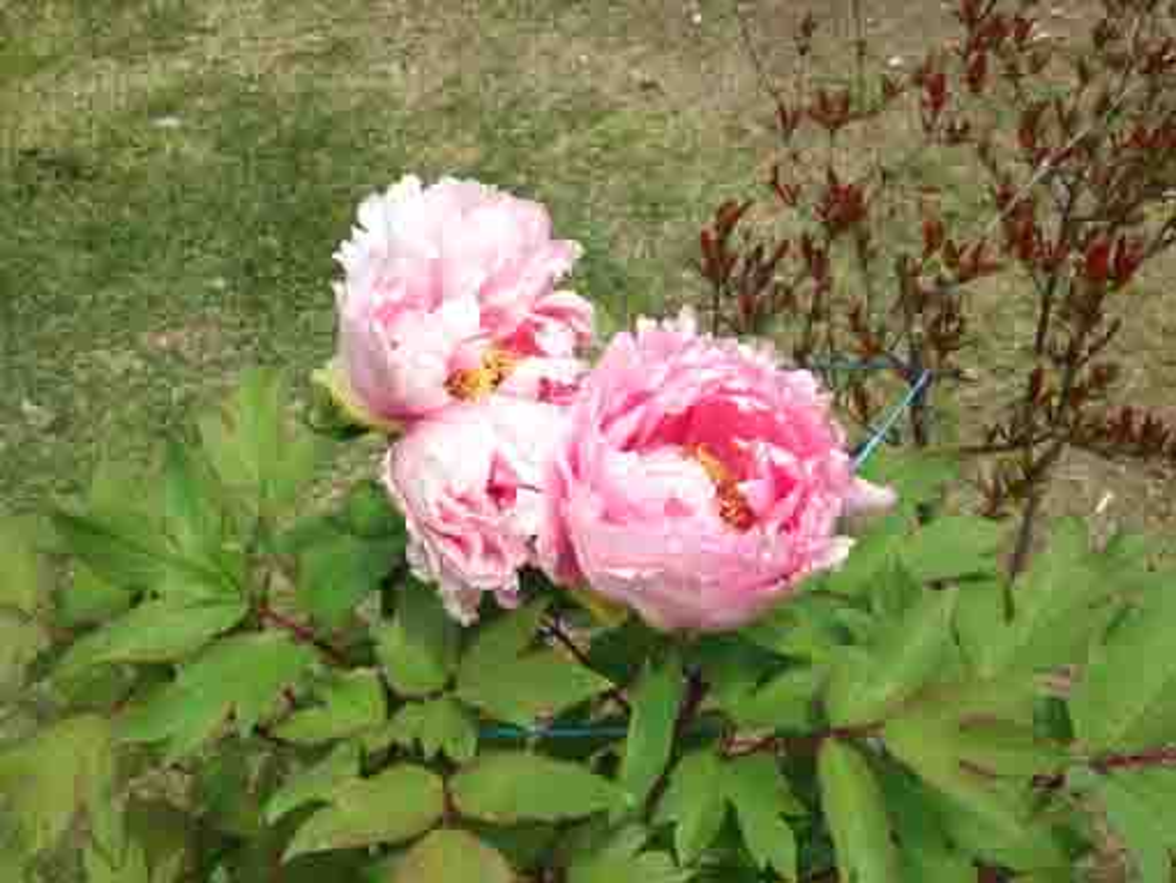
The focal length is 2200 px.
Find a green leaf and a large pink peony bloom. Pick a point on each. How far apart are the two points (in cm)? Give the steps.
Green leaf: pixel (220, 690), depth: about 105.4 cm
Large pink peony bloom: pixel (697, 480), depth: about 99.5 cm
Gap across the image: about 24.7 cm
Depth gap = 105.4 - 99.5 = 5.9 cm
Straight-line distance = sqrt(gap across the image^2 + depth gap^2) = sqrt(24.7^2 + 5.9^2) = 25.4 cm
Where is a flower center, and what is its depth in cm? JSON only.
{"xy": [725, 489], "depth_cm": 102.6}
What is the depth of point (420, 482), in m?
1.005
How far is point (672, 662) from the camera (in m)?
1.031
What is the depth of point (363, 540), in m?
1.082
